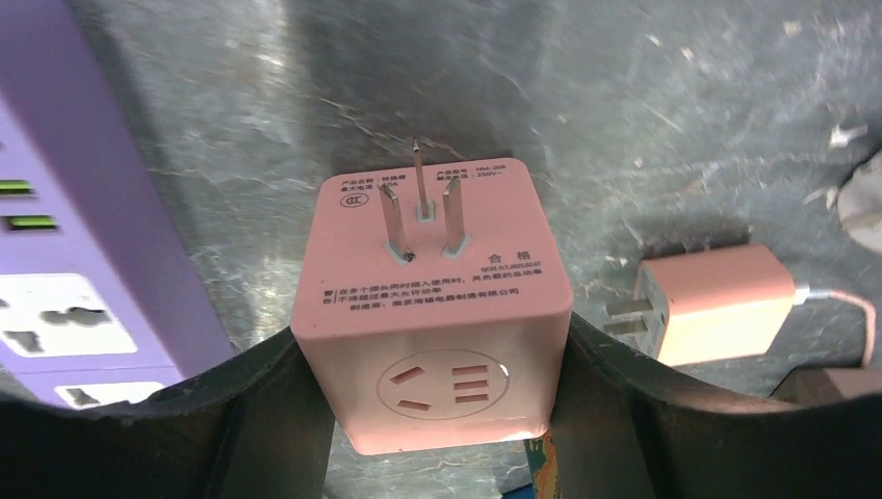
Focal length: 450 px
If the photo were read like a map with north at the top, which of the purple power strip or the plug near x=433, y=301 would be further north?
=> the purple power strip
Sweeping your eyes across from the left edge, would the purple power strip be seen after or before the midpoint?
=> before
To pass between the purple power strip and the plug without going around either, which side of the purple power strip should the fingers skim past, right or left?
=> right
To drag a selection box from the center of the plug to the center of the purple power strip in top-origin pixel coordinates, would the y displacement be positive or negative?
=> negative
